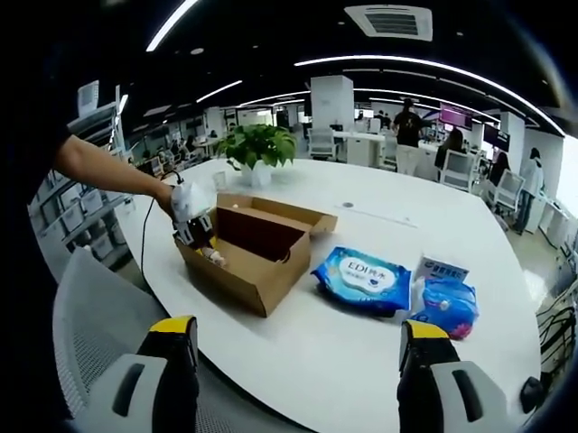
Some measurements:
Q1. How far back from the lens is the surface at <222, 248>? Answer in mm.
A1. I'd estimate 477 millimetres.

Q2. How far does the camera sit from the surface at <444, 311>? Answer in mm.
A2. Roughly 220 millimetres from the viewpoint.

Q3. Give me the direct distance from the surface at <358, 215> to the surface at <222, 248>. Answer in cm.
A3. I'd say 41.6 centimetres.

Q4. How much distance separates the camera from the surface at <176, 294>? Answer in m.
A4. 0.348 metres or so.

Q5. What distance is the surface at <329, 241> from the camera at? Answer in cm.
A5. About 48.2 centimetres from the camera.

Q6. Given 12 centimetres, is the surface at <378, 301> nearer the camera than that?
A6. no

